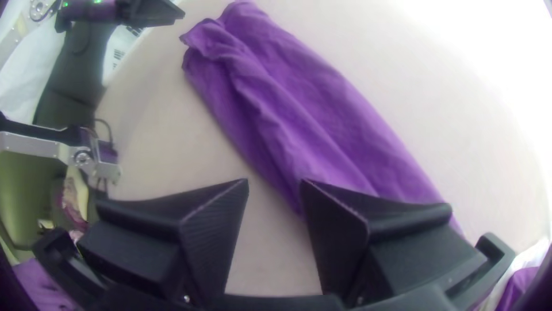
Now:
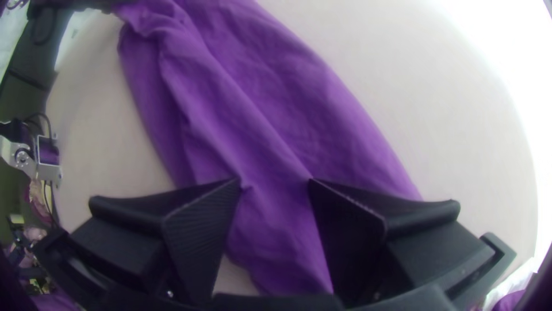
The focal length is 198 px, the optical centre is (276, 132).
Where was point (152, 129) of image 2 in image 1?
[227, 125]
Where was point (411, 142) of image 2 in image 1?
[407, 125]
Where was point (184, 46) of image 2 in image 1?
[251, 69]
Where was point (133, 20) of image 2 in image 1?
[200, 47]
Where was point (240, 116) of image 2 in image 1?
[294, 112]
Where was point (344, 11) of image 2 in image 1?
[355, 36]
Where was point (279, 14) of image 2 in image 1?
[311, 42]
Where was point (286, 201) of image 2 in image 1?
[324, 161]
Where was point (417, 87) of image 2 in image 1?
[410, 86]
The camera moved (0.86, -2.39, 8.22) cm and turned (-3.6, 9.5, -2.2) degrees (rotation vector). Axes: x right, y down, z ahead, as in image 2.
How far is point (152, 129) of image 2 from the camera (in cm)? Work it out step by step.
Match in image 1: (227, 125)
Lens distortion: too large to triangulate
Estimated depth ≈ 15.0 cm
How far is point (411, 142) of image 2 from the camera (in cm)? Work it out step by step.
Match in image 1: (407, 125)
Lens distortion: too large to triangulate
Estimated depth ≈ 13.5 cm
